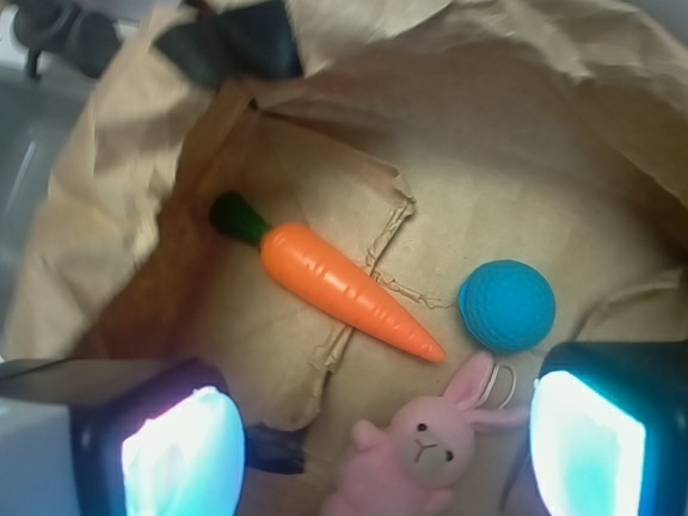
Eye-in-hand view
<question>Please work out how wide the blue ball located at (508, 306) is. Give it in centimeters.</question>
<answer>That'd be about 4.1cm.</answer>
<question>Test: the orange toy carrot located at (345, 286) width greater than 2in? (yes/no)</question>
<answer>no</answer>
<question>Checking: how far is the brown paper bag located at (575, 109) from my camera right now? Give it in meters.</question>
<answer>Maybe 0.149m.</answer>
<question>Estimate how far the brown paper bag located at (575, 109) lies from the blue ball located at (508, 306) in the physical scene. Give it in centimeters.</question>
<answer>Around 8.3cm, point to point.</answer>
